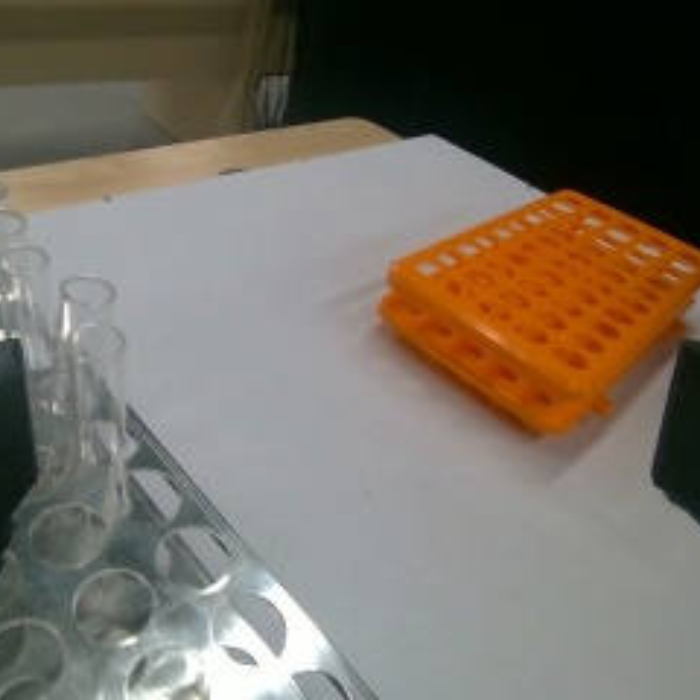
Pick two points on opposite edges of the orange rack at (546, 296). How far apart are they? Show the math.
Physical size ~ 12.5 cm
Edges: (462, 234), (640, 355)
Apparent size = sqrt((640 - 462)**2 + (355 - 234)**2) = 215 px
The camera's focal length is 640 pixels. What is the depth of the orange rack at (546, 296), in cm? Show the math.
Distance from the camera = focal length * physical size / apparent size = 640 * 12.5 / 215 = 37.2 cm
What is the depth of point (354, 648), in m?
0.231
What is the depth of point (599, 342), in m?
0.333
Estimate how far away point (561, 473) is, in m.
0.323
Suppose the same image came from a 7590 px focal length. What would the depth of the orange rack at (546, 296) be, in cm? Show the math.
Distance from the camera = focal length * physical size / apparent size = 7590 * 12.5 / 215 = 441.3 cm
